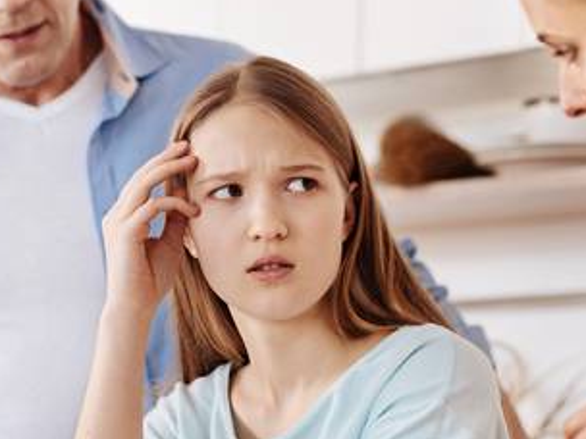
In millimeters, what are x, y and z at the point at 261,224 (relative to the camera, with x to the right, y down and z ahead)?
(-31, 5, 1606)

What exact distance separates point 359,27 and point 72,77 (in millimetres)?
992

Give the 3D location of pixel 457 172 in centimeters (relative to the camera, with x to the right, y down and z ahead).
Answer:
(30, -9, 306)

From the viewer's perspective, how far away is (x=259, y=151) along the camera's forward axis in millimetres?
1653

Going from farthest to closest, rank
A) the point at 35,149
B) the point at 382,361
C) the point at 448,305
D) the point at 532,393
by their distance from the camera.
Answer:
the point at 532,393, the point at 35,149, the point at 448,305, the point at 382,361

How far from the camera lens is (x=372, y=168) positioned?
10.6ft

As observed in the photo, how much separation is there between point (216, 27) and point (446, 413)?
2142 millimetres

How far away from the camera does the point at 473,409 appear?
1564mm

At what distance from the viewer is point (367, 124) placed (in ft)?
10.9

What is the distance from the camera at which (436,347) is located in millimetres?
1621

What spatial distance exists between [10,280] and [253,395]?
679 millimetres

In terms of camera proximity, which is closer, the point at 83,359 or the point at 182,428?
the point at 182,428

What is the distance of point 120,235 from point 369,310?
0.89 ft

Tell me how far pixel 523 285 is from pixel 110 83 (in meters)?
1.06

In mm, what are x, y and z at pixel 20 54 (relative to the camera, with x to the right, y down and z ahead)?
(-379, -229, 2303)

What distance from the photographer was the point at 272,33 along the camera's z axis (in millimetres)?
3468

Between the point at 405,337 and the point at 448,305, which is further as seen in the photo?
the point at 448,305

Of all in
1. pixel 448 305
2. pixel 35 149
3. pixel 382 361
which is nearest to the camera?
pixel 382 361

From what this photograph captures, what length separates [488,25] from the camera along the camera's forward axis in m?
3.10

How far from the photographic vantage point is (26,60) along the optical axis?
7.56 ft

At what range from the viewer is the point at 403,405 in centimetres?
157

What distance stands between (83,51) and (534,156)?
2.78ft
